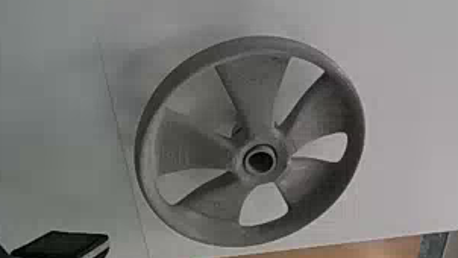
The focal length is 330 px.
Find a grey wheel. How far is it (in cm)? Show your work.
Location: (175, 147)
Edges: (137, 141), (363, 141)
Size in pixels = 363 - 137 = 226 px
True size ≈ 27.0 cm
Distance from the camera = focal length · true size / size in pixels = 330 · 27.0 / 226 = 39.4 cm
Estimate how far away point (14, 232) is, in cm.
52.8
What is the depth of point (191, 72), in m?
0.318
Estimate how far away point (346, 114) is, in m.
0.413
